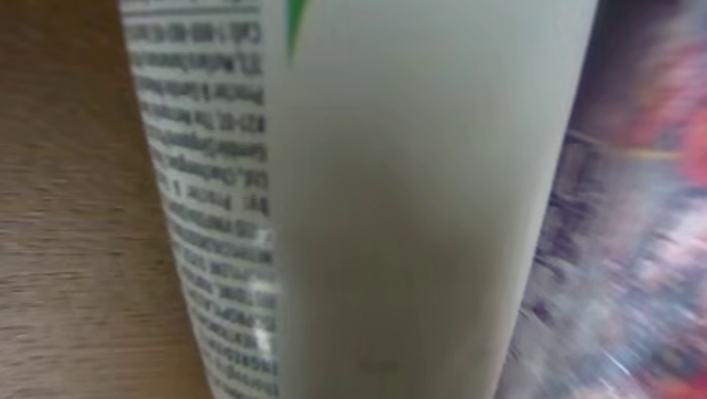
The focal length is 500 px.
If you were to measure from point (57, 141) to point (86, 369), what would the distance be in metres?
0.066

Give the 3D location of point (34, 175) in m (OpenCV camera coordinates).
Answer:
(-0.076, -0.006, 0.119)

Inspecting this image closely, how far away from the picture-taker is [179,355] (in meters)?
0.139

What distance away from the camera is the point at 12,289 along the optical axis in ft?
0.425

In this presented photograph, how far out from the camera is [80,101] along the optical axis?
114mm

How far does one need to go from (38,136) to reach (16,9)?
0.089ft

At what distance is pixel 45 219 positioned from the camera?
123 millimetres

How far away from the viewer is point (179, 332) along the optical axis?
136 mm

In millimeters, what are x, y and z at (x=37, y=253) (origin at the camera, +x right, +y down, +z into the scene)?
(-81, 14, 126)

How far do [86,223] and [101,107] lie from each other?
0.099 feet

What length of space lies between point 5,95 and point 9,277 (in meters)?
0.048

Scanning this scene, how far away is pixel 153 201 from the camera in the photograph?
0.122 metres

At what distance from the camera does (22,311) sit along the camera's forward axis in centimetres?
13.2

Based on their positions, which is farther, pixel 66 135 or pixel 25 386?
pixel 25 386

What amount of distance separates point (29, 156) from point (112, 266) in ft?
0.107

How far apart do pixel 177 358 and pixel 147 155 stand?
0.195 feet

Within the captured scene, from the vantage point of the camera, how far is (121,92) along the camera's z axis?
0.371ft

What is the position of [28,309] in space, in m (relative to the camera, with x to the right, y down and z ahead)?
(-0.087, 0.029, 0.132)

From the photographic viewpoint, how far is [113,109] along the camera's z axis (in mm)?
114
